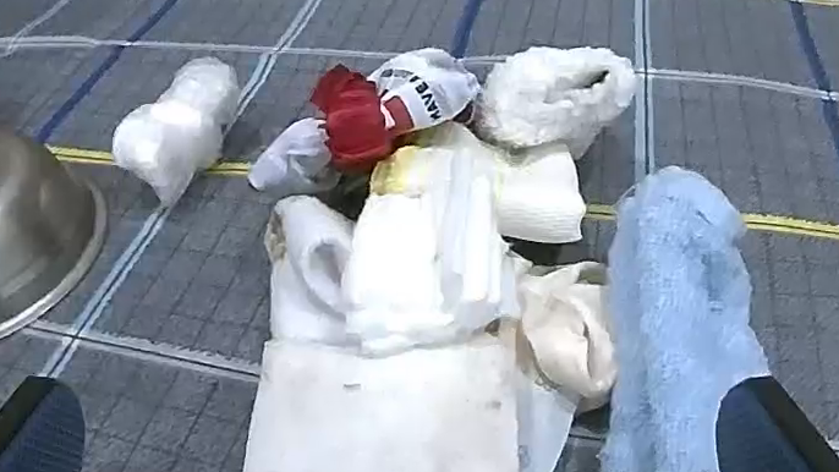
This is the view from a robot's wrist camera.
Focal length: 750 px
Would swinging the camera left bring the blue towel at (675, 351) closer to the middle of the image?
no

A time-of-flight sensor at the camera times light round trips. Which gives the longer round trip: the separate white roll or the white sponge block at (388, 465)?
the separate white roll

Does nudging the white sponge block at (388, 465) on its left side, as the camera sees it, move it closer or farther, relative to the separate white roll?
farther

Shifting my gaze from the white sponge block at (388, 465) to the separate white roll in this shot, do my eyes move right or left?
left

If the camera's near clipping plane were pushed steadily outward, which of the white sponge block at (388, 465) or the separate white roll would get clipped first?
the white sponge block

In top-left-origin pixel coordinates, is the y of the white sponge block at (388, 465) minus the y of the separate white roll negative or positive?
positive

